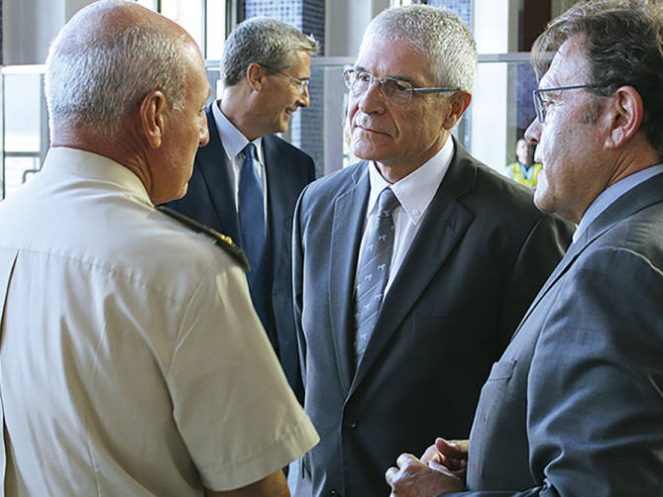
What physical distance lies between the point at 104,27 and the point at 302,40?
7.34ft

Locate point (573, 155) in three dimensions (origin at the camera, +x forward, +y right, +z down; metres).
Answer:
(1.40, 0.40, -0.15)

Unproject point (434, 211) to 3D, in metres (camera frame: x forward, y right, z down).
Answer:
(1.96, 0.24, -0.09)

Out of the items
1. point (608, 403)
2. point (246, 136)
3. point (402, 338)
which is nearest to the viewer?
point (608, 403)

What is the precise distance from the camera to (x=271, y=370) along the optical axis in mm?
1212

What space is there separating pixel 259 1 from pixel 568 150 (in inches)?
245

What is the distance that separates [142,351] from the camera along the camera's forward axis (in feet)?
3.82

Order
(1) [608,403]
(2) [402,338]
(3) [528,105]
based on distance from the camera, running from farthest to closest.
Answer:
(3) [528,105]
(2) [402,338]
(1) [608,403]

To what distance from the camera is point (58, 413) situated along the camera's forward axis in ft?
3.89

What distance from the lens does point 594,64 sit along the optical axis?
4.53ft

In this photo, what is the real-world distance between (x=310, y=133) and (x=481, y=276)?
7.84ft

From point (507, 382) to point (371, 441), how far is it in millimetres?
662

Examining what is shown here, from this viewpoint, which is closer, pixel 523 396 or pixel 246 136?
pixel 523 396

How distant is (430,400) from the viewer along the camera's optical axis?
6.18 ft

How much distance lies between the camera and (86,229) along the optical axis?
1.20 metres

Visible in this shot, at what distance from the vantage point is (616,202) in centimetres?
131

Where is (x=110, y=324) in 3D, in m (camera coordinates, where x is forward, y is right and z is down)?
(1.16, -0.30, 0.10)

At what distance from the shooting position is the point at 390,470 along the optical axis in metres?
1.55

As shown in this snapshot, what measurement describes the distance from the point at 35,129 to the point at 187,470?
3673 millimetres

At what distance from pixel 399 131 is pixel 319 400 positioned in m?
0.66

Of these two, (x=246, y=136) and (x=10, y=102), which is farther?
(x=10, y=102)

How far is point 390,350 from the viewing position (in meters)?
1.88

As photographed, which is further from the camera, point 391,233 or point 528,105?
point 528,105
